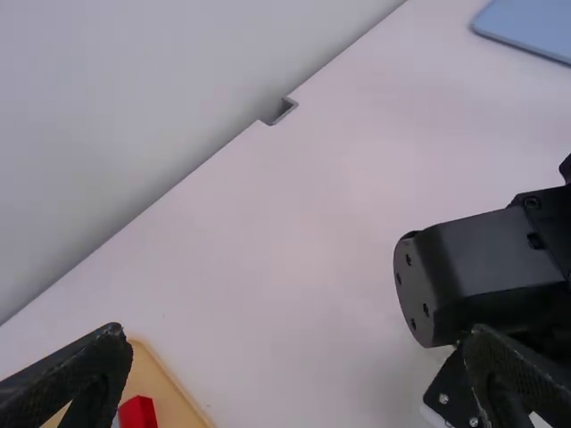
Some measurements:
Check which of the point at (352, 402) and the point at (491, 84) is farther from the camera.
I think the point at (491, 84).

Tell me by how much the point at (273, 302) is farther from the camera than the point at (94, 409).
32.4 cm farther.

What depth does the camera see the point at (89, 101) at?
Depth: 38.7 cm.

